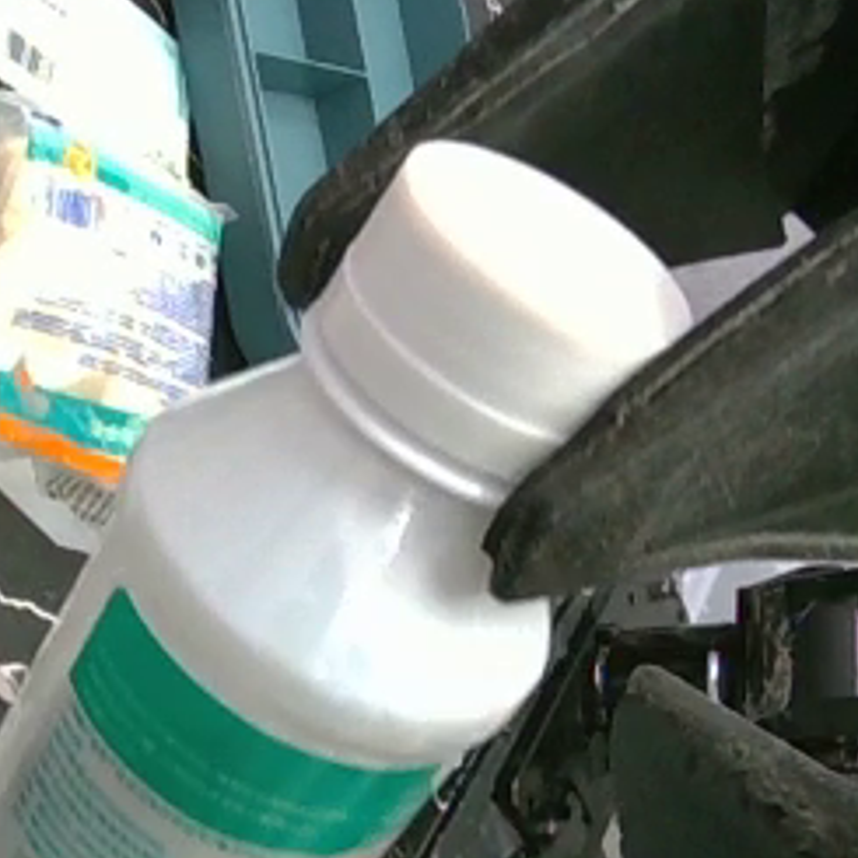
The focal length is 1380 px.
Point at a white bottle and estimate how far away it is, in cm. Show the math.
Location: (281, 649)
Opposite edges: (135, 455), (474, 743)
Size in pixels = √((474 − 135)² + (743 − 455)²) = 445 px
True size ≈ 4.0 cm
Distance from the camera = focal length × true size / size in pixels = 1380 × 4.0 / 445 = 12.4 cm
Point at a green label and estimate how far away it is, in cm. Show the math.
Location: (211, 765)
Opposite edges: (76, 662), (389, 836)
Size in pixels = √((389 − 76)² + (836 − 662)²) = 358 px
True size ≈ 3.4 cm
Distance from the camera = focal length × true size / size in pixels = 1380 × 3.4 / 358 = 13.1 cm
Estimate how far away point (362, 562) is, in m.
0.116
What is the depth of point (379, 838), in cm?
13.5
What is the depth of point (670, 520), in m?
0.117
